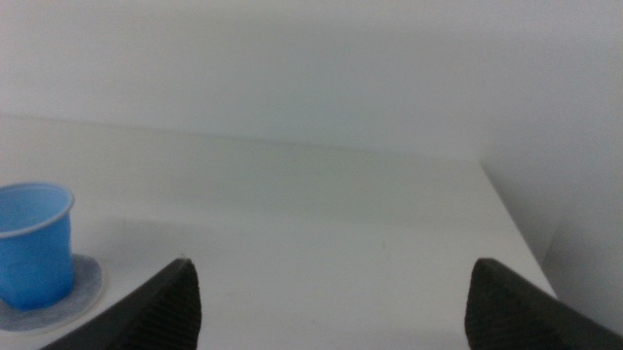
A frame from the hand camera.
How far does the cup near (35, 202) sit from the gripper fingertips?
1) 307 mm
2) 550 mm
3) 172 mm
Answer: 1)
